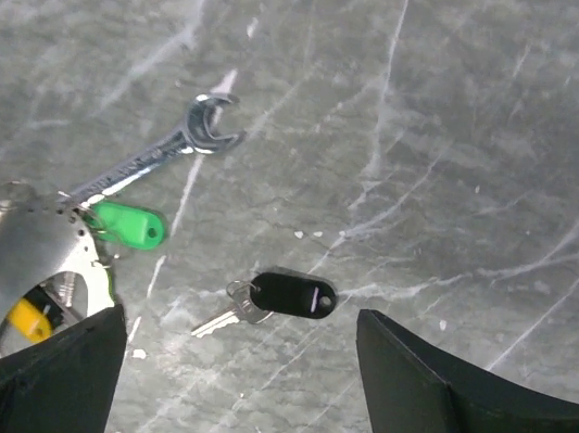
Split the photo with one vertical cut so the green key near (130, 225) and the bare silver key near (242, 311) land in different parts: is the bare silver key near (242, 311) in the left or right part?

Right

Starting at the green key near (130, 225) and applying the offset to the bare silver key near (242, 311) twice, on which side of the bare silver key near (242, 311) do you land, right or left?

Right

